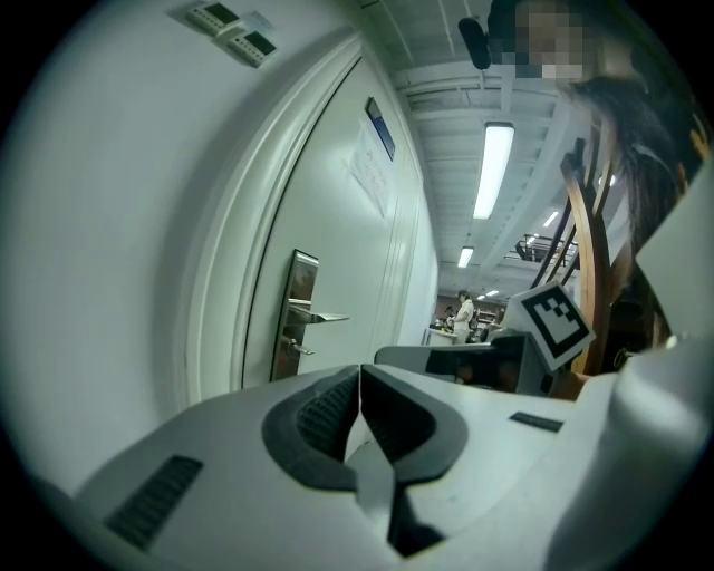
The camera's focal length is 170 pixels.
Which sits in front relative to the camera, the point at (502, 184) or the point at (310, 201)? point at (310, 201)
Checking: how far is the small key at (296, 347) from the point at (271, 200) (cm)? 30.3
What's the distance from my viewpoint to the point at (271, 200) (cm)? 26.3
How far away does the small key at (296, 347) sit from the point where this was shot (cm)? 34.6
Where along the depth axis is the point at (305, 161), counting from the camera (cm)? 30.7
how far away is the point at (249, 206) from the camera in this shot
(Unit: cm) 22.2
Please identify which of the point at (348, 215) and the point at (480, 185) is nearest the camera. point at (348, 215)
